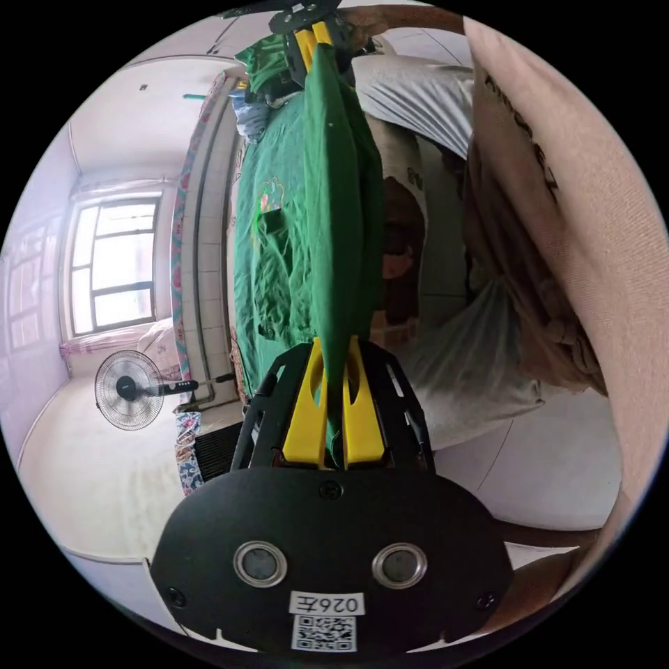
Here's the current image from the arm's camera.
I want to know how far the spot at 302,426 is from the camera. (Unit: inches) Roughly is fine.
3 inches.
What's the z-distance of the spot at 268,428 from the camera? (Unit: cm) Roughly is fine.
Around 7 centimeters.
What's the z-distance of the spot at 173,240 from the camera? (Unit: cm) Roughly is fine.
Close to 130 centimeters.
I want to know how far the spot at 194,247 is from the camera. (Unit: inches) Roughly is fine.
Estimated at 58 inches.
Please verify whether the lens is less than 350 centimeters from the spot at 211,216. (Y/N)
Y
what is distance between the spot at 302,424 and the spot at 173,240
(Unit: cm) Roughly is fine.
roughly 219 centimeters
